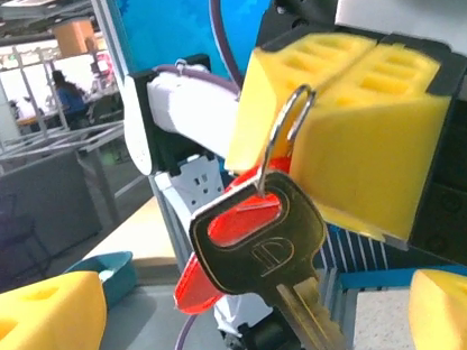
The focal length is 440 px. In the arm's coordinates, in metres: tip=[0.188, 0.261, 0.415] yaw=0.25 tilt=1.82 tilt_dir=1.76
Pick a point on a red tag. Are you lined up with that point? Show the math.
Red tag: pixel (193, 282)
Going straight down, the gripper lands at: (255, 292)
Error right in the picture ≈ -0.013 m
Error up in the picture ≈ 0.003 m
Picture right, in the arm's axes = (cos(yaw), sin(yaw)) = (cos(0.25), sin(0.25)) = (0.969, 0.247)
Picture up, in the arm's axes = (-sin(yaw), cos(yaw)) = (-0.247, 0.969)
Move = error right × picture right + error up × picture up = -0.013 × (0.969, 0.247) + 0.003 × (-0.247, 0.969) = (-0.013, 0.000) m
Target = tip + move = (0.188, 0.261) + (-0.013, 0.000) = (0.175, 0.261) m
Distance to move = √((-0.013)² + 0.000²) = 0.013 m
Lined up (within 0.02 m)? 0.013 < 0.02, so yes
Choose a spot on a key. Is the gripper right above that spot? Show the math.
Key: pixel (258, 242)
Going straight down, the gripper lands at: (255, 292)
Error right in the picture ≈ 0.003 m
Error up in the picture ≈ -0.003 m
Picture right, in the arm's axes = (cos(yaw), sin(yaw)) = (cos(0.25), sin(0.25)) = (0.969, 0.247)
Picture up, in the arm's axes = (-sin(yaw), cos(yaw)) = (-0.247, 0.969)
Move = error right × picture right + error up × picture up = 0.003 × (0.969, 0.247) + (-0.003) × (-0.247, 0.969) = (0.004, -0.002) m
Target = tip + move = (0.188, 0.261) + (0.004, -0.002) = (0.192, 0.259) m
Distance to move = √(0.004² + (-0.002)²) = 0.004 m
Lined up (within 0.02 m)? 0.004 < 0.02, so yes
